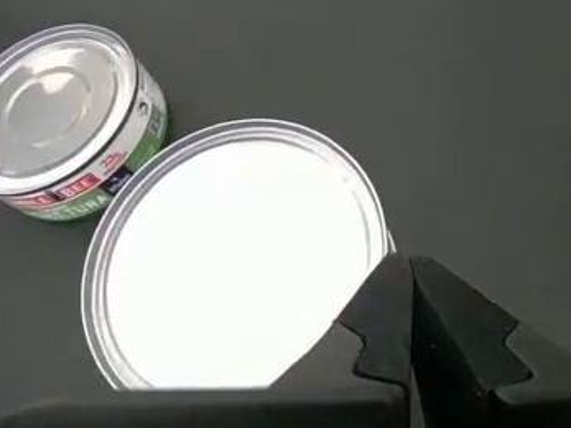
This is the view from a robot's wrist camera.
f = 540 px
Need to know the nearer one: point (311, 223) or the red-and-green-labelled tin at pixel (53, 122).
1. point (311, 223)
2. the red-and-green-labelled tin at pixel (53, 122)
1. point (311, 223)
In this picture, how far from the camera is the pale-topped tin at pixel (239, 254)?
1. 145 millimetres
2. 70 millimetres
1. 145 millimetres
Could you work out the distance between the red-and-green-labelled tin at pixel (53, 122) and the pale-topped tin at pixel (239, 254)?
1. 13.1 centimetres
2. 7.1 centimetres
1. 13.1 centimetres
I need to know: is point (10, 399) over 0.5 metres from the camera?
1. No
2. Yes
1. No
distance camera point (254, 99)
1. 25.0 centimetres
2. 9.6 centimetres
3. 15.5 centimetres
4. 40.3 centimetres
1. 25.0 centimetres
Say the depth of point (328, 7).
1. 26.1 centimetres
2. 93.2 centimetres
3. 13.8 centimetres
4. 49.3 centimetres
1. 26.1 centimetres
